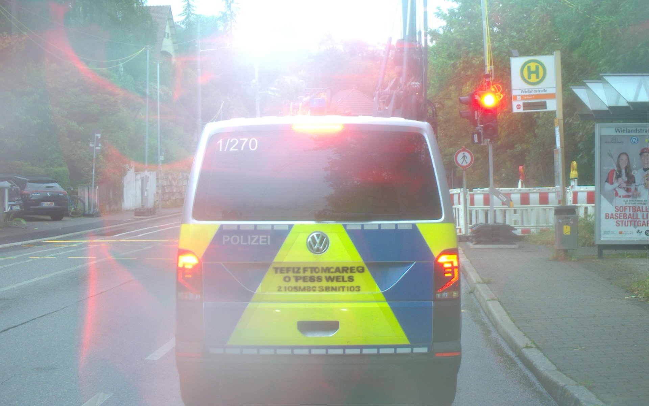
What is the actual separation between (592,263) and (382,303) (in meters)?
12.0

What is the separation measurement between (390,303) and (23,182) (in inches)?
1167

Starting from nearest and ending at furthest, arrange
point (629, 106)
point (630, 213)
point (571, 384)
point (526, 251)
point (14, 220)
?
1. point (571, 384)
2. point (629, 106)
3. point (630, 213)
4. point (526, 251)
5. point (14, 220)

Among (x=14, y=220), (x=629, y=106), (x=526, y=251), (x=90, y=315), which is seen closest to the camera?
(x=90, y=315)

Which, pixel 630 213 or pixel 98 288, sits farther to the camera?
pixel 630 213

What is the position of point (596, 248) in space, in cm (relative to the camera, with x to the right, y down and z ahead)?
(514, 93, 2174)

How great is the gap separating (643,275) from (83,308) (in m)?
7.71

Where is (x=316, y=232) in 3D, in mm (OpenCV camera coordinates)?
(-36, 201, 6987)

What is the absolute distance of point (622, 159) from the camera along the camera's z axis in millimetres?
18956

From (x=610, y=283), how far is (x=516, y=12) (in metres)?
21.5

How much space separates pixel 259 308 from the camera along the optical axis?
6.99 metres

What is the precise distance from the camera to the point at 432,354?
7.00m

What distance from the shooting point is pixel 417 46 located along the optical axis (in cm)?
5702

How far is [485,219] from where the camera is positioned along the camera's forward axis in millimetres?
26363

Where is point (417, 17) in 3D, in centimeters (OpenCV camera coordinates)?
(478, -904, 5810)

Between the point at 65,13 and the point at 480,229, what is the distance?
101 feet

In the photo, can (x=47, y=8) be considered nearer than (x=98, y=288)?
No

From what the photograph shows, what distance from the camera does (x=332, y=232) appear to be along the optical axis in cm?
699

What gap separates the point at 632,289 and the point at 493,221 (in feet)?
32.6

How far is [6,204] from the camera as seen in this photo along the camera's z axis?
3163 centimetres

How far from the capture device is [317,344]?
274 inches

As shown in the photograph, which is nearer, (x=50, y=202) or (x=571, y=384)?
(x=571, y=384)

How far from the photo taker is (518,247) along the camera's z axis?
2207 cm
